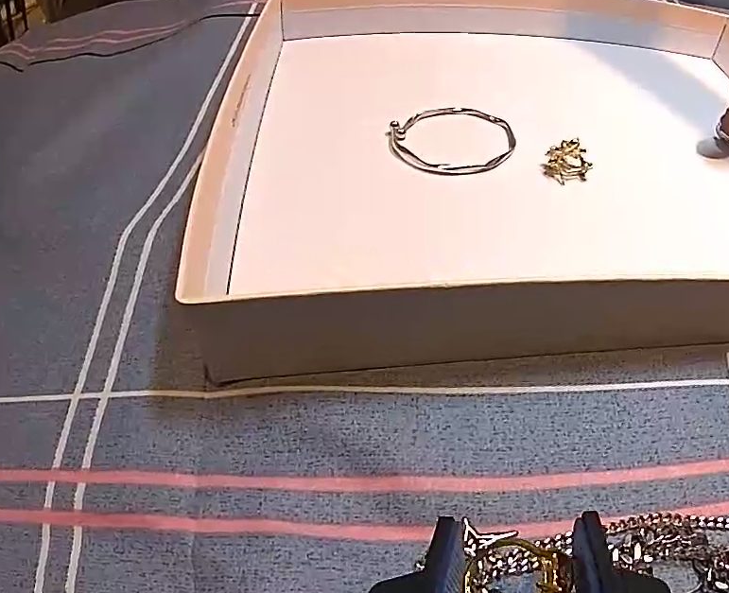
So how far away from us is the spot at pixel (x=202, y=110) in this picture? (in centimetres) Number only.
29.9
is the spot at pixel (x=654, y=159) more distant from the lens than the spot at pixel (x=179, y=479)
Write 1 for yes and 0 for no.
1
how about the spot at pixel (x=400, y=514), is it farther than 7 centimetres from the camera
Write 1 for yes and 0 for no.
1
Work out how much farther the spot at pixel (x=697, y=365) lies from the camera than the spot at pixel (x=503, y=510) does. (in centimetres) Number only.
2.5
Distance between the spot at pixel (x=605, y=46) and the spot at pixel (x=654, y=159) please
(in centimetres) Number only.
12.9
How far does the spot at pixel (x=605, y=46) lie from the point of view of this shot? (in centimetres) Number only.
33.0
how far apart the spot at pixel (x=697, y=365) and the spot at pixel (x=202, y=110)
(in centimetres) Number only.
27.0
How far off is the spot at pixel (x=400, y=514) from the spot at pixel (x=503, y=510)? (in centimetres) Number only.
2.9
